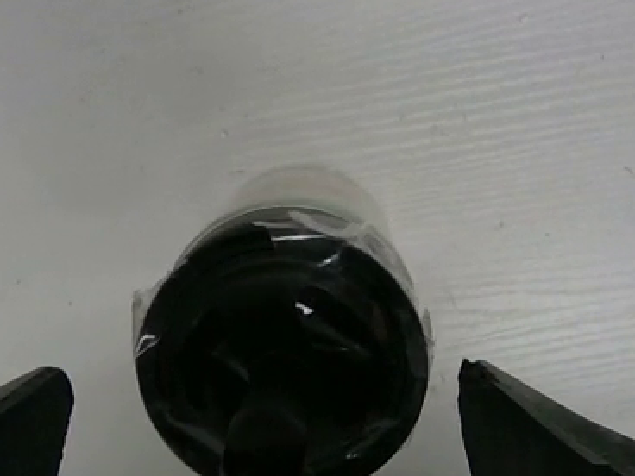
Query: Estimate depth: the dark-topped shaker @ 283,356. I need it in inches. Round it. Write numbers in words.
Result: Five inches
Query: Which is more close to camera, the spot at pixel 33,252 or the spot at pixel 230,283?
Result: The spot at pixel 230,283
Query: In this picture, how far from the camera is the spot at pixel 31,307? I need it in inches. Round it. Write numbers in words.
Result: Ten inches
